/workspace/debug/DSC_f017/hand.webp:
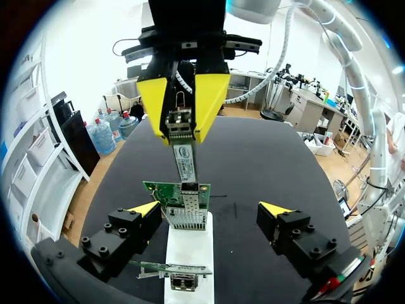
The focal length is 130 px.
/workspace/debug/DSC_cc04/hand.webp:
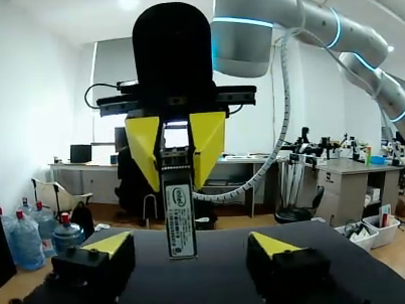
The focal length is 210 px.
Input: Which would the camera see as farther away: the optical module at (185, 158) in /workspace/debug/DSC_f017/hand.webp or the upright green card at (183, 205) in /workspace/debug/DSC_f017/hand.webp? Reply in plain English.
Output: When the optical module at (185, 158) in /workspace/debug/DSC_f017/hand.webp and the upright green card at (183, 205) in /workspace/debug/DSC_f017/hand.webp are compared by camera distance, the farther is the upright green card.
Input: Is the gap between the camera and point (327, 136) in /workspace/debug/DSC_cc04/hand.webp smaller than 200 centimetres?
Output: no
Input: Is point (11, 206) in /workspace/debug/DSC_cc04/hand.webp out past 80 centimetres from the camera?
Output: yes
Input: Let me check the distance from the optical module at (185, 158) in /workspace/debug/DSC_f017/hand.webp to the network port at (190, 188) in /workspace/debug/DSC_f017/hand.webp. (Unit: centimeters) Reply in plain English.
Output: The Euclidean distance from the optical module at (185, 158) in /workspace/debug/DSC_f017/hand.webp to the network port at (190, 188) in /workspace/debug/DSC_f017/hand.webp measures 4.2 centimetres.
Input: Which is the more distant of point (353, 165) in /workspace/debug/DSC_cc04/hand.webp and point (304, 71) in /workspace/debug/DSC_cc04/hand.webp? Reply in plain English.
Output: Between point (304, 71) in /workspace/debug/DSC_cc04/hand.webp and point (353, 165) in /workspace/debug/DSC_cc04/hand.webp, the one that lies farther from the camera is point (304, 71) in /workspace/debug/DSC_cc04/hand.webp.
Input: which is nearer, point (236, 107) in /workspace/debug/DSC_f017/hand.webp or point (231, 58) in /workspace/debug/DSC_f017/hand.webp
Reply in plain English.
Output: Of point (236, 107) in /workspace/debug/DSC_f017/hand.webp and point (231, 58) in /workspace/debug/DSC_f017/hand.webp, the camera is closer to point (231, 58) in /workspace/debug/DSC_f017/hand.webp.
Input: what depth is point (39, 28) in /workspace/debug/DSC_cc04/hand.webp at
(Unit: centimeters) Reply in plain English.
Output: Point (39, 28) in /workspace/debug/DSC_cc04/hand.webp has a depth from the camera of 167.2 centimetres.
